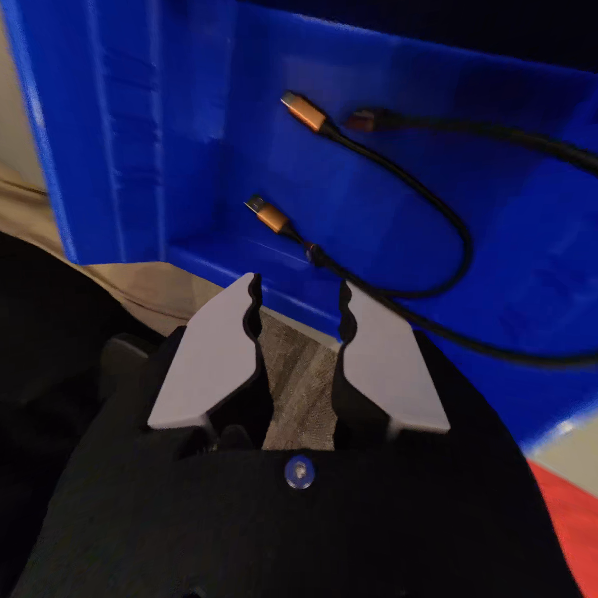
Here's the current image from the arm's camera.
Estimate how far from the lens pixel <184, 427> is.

Around 6.0 cm.

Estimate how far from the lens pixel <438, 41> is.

Around 11.6 cm.

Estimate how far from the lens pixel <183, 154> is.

Around 15.4 cm.

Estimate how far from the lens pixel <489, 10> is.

Around 8.6 cm.

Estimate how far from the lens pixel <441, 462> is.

Around 5.5 cm.

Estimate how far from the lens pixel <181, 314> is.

Around 34.9 cm.

